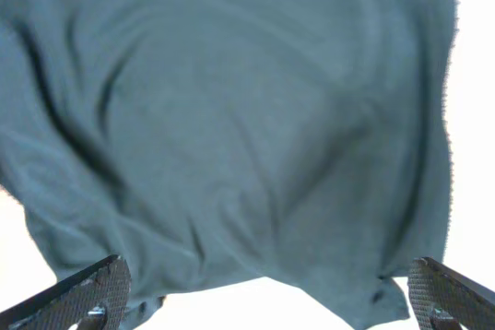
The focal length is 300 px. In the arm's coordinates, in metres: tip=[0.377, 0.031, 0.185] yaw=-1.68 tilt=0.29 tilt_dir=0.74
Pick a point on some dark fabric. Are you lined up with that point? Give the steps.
Dark fabric: at (212, 135)
Where the gripper would land: (314, 152)
Error right in the image ≈ -0.102 m
Error up in the image ≈ 0.012 m
Image right, in the arm's axes = (cos(yaw), sin(yaw)) = (cos(-1.68), sin(-1.68)) = (-0.109, -0.994)
Image up, in the arm's axes = (-sin(yaw), cos(yaw)) = (0.994, -0.109)
Move = error right × image right + error up × image up = -0.102 × (-0.109, -0.994) + 0.012 × (0.994, -0.109) = (0.023, 0.100) m
New position = tip + move = (0.377, 0.031) + (0.023, 0.100) = (0.400, 0.131) m
Distance to move = √(0.023² + 0.100²) = 0.103 m
Lined up (within 0.02 m)? 0.103 ≥ 0.02, so no
